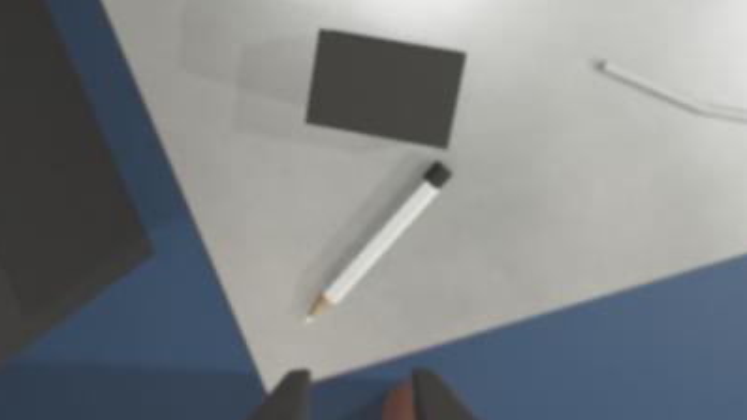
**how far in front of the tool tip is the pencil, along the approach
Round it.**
16 centimeters.

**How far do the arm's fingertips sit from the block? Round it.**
15 centimeters.

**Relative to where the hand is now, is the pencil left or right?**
Right.

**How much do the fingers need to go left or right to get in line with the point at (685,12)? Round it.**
Right 13 centimeters.

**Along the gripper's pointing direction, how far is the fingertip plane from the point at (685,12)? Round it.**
18 centimeters.

